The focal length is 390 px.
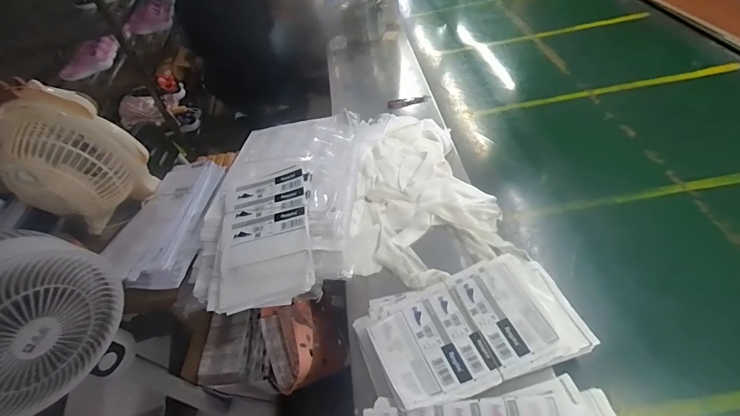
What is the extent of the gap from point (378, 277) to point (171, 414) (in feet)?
2.48

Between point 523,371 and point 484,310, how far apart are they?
3.61 inches

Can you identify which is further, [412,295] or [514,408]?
[412,295]

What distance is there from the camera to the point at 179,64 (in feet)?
6.68

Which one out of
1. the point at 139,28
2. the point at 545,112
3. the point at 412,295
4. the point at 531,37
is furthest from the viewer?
the point at 139,28

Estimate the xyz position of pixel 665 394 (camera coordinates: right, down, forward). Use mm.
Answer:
(387, 244, 519)

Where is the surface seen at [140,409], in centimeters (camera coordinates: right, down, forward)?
(-60.2, 52.9, 101.5)

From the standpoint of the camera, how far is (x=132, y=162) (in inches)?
29.31

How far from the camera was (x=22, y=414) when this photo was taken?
0.50 meters

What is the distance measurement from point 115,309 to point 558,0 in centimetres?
160.5

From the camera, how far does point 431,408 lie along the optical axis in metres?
0.47

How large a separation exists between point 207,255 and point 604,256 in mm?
668

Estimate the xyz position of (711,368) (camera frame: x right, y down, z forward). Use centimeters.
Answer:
(45.8, 21.6, 53.2)

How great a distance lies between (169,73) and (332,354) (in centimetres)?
182.0

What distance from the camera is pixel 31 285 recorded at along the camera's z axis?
46.4 centimetres

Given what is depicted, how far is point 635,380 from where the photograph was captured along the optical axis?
21.22 inches

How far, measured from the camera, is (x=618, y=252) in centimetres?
67.5

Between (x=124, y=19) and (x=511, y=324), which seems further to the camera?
(x=124, y=19)

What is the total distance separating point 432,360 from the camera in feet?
1.72

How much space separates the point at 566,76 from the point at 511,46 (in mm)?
228

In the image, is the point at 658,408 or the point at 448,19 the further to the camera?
the point at 448,19

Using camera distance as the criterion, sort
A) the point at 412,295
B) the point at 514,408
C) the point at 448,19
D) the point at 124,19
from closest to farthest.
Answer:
the point at 514,408
the point at 412,295
the point at 448,19
the point at 124,19

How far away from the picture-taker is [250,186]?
0.70 metres
